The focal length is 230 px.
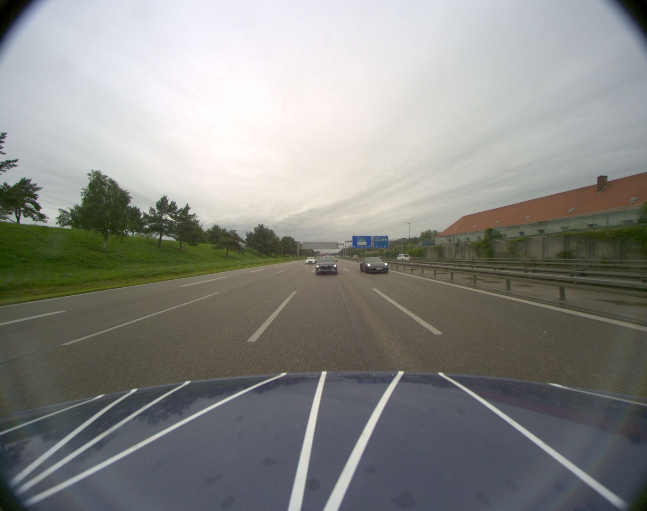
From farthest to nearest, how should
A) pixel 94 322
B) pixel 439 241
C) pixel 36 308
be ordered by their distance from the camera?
pixel 439 241 → pixel 36 308 → pixel 94 322

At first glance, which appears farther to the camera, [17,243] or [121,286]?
[17,243]

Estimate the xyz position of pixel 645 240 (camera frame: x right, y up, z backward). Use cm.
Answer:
(2793, 150, -1979)

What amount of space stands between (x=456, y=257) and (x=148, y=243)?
59.0 meters

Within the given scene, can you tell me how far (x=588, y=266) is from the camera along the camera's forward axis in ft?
79.2

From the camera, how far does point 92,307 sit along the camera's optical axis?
28.0 ft

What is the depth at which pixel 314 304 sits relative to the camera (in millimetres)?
7869

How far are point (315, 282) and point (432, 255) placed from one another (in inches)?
2158

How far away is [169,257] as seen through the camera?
3563 cm

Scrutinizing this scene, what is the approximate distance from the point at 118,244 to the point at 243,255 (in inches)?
1453

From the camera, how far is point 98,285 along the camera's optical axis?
620 inches

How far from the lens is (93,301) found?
9875 mm

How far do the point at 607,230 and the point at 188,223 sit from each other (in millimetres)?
57888

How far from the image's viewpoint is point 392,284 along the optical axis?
11905mm

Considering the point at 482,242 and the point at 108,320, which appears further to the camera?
the point at 482,242

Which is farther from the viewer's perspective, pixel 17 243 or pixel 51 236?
pixel 51 236

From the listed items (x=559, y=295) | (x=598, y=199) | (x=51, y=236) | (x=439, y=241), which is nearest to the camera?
(x=559, y=295)

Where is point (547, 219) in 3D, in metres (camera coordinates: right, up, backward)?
(35.78, 6.22, -36.51)

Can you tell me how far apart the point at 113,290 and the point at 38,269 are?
36.5 feet

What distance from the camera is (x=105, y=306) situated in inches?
343

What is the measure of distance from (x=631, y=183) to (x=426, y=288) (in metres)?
42.2

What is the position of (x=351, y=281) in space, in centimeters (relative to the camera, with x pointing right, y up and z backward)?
(163, -143, -1411)

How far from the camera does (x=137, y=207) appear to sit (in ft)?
166
